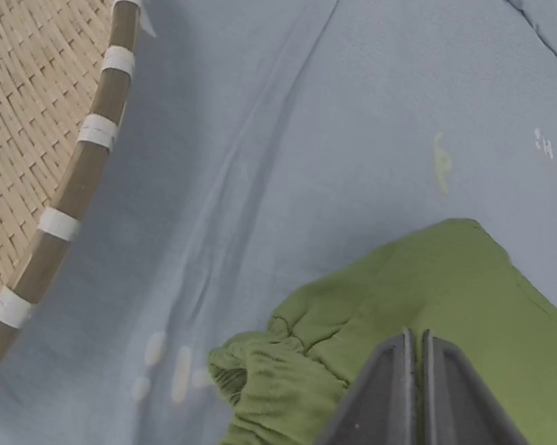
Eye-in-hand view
<question>Which of these is closer to the viewer: the spot at (296, 87) or the spot at (489, 80)? Format: JSON</question>
<answer>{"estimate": "spot at (296, 87)"}</answer>
<question>Which of these is closer to the viewer: the spot at (157, 109) or the spot at (341, 124)? Format: JSON</question>
<answer>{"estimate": "spot at (157, 109)"}</answer>
<question>Which of these is closer to the viewer: the spot at (187, 243) or the spot at (309, 166)? Format: JSON</question>
<answer>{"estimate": "spot at (187, 243)"}</answer>
<question>What depth does the camera see the spot at (106, 118) at (metres)? Format: JSON</question>
<answer>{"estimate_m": 0.107}</answer>
